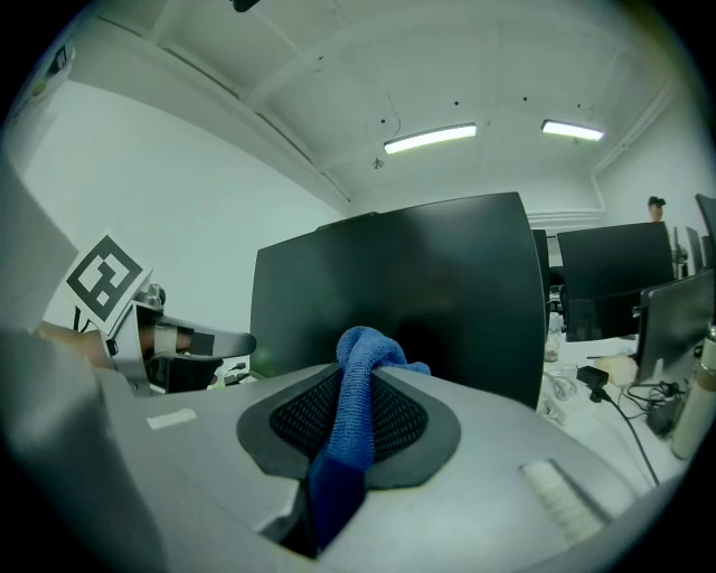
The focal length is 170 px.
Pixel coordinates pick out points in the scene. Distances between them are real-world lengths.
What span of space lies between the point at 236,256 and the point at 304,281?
1.297 m

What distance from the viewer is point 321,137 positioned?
7.113ft

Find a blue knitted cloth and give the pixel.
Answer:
(365, 356)

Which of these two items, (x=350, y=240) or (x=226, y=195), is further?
(x=226, y=195)

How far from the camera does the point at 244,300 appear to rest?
4.054 feet

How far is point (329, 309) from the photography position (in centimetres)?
27.0

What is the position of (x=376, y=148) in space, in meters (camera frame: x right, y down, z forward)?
(0.294, -2.046, 2.185)

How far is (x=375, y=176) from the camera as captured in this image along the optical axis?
3.036 metres

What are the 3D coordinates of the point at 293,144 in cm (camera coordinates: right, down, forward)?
(-100.3, -216.9, 215.0)

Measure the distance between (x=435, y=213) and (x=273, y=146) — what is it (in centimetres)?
284.7

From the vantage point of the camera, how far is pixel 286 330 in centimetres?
30.8

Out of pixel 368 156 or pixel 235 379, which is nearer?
pixel 235 379

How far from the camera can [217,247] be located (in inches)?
42.29

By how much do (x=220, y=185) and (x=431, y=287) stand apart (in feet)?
5.733

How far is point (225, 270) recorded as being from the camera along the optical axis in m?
1.119

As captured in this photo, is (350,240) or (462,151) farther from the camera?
(462,151)

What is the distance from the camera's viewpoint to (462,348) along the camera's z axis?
17.2 cm

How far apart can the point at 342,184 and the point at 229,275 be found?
3.044 metres
